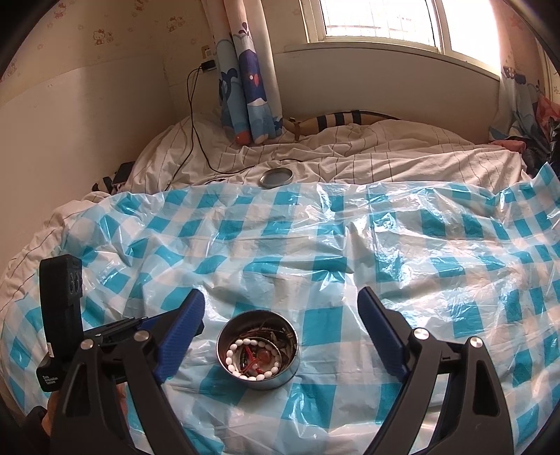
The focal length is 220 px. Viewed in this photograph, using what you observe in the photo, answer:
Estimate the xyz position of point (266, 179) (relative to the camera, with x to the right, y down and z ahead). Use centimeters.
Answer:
(-4.5, -16.6, 63.7)

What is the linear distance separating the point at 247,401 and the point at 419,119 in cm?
110.6

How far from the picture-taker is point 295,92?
31.24 inches

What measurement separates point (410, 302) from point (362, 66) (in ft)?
3.00

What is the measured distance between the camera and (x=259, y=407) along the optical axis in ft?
0.62

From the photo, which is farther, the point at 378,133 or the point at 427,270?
the point at 378,133

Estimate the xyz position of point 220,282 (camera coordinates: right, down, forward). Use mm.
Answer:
(-98, 77, 334)

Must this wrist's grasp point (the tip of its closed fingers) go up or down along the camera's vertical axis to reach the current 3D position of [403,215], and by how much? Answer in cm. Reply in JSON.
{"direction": "up", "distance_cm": 7.5}

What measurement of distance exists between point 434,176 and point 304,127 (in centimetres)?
54.1

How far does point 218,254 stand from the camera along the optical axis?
0.43 m

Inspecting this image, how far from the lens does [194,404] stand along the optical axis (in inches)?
7.55

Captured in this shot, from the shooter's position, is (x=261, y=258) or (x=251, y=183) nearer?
(x=261, y=258)

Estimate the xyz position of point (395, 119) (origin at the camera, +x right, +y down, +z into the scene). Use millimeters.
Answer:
(500, -503, 746)

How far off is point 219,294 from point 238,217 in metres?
0.22

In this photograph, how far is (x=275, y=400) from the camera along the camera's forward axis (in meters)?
0.20

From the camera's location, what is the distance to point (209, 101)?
874 mm

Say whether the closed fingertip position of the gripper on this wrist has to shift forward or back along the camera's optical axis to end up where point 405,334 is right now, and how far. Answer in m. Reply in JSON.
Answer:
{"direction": "back", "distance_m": 0.055}

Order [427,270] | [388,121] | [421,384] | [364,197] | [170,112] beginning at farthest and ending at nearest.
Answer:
[170,112] → [388,121] → [364,197] → [427,270] → [421,384]

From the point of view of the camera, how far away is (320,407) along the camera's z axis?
181 mm

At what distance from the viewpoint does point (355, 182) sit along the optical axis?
0.55 m

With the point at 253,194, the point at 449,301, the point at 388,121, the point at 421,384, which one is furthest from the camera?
the point at 388,121

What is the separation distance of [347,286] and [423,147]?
2.137ft

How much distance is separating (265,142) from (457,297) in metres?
0.78

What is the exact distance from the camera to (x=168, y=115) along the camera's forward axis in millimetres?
910

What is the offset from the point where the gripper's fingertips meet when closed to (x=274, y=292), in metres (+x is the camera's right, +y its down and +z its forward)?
(-0.012, 0.054, 0.200)

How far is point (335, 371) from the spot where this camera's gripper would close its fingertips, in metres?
0.16
